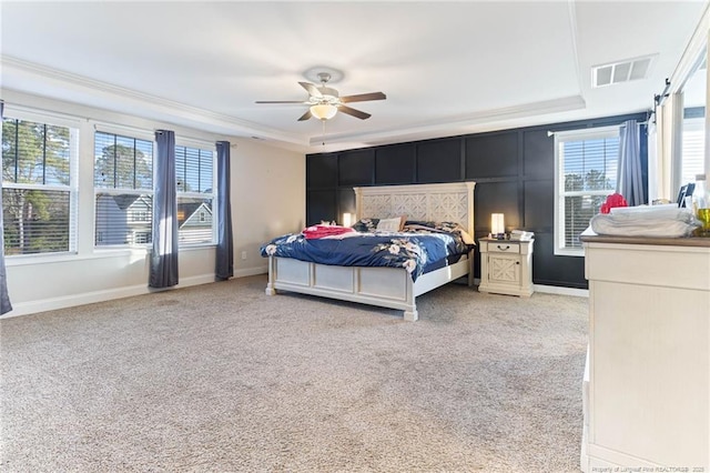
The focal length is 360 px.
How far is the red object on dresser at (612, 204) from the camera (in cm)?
253.9
